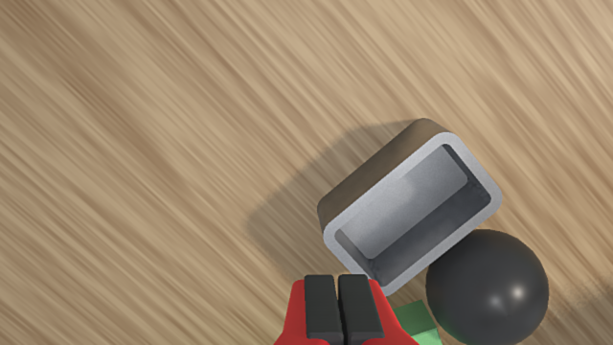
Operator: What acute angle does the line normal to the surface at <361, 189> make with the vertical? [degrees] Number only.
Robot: 89
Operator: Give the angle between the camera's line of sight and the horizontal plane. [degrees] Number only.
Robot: 75
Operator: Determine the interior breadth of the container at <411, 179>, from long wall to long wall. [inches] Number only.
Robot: 1.7
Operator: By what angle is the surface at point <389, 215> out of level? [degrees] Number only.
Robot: 0
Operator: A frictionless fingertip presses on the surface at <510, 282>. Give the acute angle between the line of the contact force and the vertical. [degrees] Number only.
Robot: 33
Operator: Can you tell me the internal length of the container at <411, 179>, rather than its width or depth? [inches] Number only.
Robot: 3.0
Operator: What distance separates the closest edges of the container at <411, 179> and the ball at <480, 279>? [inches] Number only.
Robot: 0.2
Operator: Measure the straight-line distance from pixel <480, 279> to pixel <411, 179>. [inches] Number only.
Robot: 2.8
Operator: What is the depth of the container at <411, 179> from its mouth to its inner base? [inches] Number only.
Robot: 1.5
